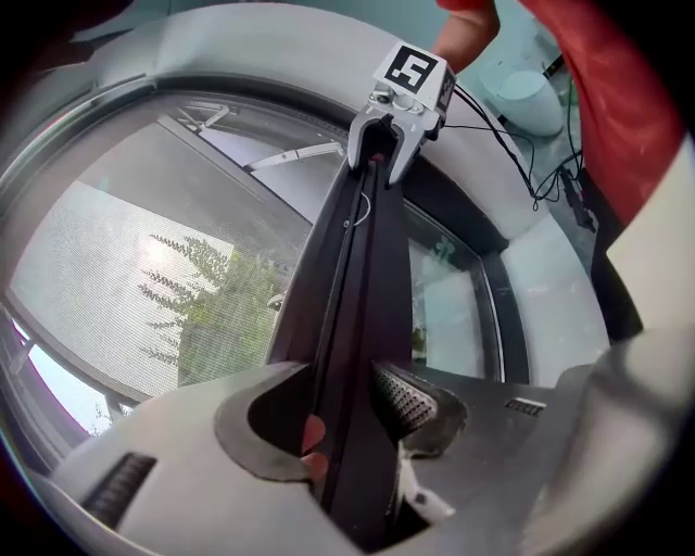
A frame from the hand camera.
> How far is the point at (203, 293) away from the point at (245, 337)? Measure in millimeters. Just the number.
152
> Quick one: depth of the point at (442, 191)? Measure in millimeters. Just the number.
424
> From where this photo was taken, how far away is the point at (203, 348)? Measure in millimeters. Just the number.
293
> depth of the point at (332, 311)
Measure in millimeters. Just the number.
115
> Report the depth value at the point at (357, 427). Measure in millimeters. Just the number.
91
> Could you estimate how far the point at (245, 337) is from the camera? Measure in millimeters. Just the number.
374
